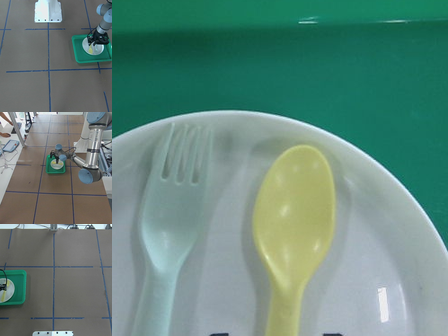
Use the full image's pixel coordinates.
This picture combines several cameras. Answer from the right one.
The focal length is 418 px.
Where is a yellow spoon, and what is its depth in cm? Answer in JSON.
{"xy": [294, 211], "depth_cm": 17.0}
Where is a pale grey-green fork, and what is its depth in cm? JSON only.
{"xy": [172, 211], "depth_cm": 17.0}
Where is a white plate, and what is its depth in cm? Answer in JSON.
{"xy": [390, 274], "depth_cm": 17.8}
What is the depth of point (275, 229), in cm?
16.9
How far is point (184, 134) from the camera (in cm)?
16.6
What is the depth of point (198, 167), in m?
0.172
